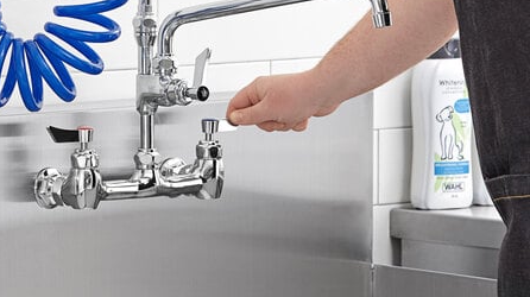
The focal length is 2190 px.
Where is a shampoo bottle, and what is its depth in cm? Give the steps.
Location: (441, 132)
Edges: (441, 48), (441, 207)
Size in pixels = 207 - 48 = 159 px
True size ≈ 21.5 cm
Depth = focal length × true size / size in pixels = 2190 × 21.5 / 159 = 296.1 cm
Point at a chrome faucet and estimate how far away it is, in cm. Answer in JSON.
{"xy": [174, 95], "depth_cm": 261.2}
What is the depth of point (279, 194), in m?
2.82
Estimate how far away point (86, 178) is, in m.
2.57
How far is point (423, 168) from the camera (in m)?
2.95
